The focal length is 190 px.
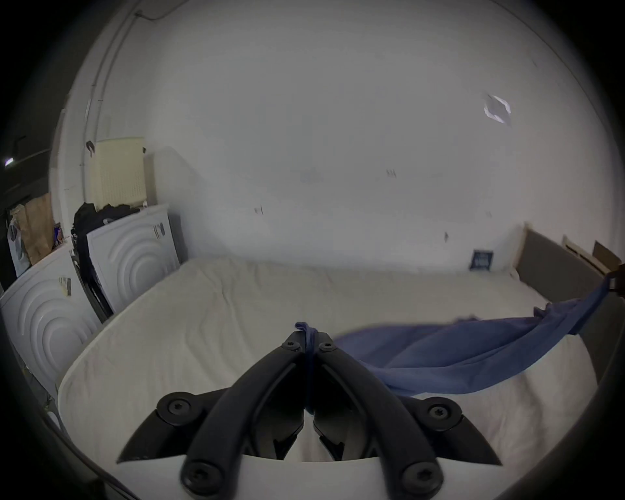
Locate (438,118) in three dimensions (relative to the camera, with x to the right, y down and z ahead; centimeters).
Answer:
(57.8, -60.8, 57.8)

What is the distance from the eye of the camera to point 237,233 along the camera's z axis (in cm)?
99.0

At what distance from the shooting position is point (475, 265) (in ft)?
2.605

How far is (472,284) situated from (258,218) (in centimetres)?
112.4

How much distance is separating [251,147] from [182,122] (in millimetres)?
583

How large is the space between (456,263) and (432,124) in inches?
28.46

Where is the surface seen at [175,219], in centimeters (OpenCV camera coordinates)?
(-94.8, -21.5, 104.6)

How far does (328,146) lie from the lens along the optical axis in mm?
741

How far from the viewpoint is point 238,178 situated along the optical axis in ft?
2.851

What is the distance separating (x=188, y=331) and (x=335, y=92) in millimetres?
1084

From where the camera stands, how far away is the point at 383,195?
77.9 centimetres

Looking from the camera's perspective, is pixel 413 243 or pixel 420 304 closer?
pixel 420 304

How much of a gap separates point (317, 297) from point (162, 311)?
22.86 inches

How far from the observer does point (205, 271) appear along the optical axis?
79.0 centimetres

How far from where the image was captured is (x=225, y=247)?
104.0 centimetres

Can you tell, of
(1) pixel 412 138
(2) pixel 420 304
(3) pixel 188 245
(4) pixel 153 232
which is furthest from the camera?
(3) pixel 188 245

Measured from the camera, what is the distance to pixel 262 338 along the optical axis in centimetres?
45.9

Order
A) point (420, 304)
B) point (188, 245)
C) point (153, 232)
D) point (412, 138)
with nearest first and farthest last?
point (420, 304), point (412, 138), point (153, 232), point (188, 245)

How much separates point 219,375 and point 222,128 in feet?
3.522

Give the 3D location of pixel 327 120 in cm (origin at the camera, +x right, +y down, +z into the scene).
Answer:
(6.5, -57.8, 69.3)

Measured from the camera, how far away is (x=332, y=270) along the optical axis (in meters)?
0.828

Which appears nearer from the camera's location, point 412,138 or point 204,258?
point 412,138

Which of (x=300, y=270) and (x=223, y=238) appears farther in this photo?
(x=223, y=238)
